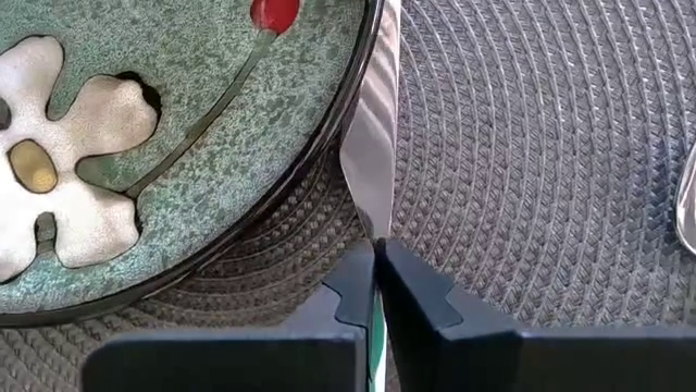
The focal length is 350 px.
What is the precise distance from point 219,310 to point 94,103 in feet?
0.276

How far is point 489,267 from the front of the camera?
109mm

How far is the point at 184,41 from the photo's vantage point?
12.2 cm

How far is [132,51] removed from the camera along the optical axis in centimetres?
12.4

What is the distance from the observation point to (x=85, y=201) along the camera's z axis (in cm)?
11.9

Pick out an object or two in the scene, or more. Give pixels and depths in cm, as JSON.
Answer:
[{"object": "grey woven mat", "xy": [534, 163], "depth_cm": 11.1}, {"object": "green floral plate", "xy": [186, 130], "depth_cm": 11.9}]

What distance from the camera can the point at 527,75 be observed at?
11.3 cm

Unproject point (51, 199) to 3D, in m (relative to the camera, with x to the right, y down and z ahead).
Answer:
(-0.101, 0.001, 0.120)

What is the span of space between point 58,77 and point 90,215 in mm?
52

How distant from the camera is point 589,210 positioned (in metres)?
0.108

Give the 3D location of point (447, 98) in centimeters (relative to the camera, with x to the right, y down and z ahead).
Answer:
(3.3, -3.2, 11.5)

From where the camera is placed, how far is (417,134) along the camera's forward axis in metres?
0.115

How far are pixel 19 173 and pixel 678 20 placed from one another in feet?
0.732

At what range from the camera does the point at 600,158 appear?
109 mm

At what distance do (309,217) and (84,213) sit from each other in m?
0.077
